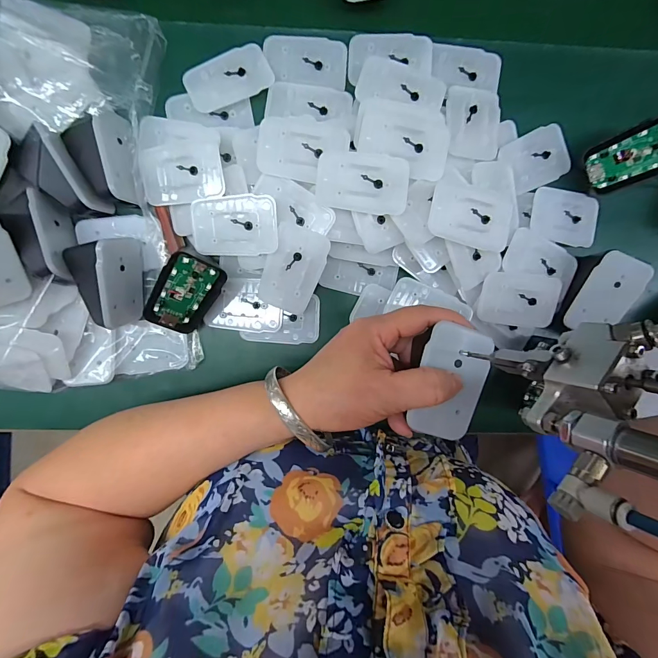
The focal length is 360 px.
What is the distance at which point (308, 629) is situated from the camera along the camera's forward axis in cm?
16.6

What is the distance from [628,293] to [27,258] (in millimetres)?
468

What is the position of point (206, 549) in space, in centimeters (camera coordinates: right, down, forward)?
(-6.6, 11.8, 19.5)

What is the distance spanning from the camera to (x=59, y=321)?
0.293 meters

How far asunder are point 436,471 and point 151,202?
0.296 meters

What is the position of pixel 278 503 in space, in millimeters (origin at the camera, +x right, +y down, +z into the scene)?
(-30, 104, 217)

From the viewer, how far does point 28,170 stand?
0.263 m

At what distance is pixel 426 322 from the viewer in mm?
231

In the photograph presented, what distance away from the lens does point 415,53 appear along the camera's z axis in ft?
1.000

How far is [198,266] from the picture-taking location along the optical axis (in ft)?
0.915

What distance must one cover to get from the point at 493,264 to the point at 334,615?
0.271 m

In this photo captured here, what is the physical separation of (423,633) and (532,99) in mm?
400

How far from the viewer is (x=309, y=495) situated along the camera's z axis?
0.221 m

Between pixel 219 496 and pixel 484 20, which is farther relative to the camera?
pixel 484 20

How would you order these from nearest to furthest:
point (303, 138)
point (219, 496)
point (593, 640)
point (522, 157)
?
point (593, 640)
point (219, 496)
point (303, 138)
point (522, 157)

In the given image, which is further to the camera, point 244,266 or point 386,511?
point 244,266

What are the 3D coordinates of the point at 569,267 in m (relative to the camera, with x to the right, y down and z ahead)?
(0.214, -0.056, 0.324)

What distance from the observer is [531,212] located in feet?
1.043

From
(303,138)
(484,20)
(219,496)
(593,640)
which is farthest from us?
(484,20)

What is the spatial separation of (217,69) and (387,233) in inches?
7.71

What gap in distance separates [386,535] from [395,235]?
213mm

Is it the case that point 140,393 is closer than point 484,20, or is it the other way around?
point 140,393

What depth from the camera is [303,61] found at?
0.987ft
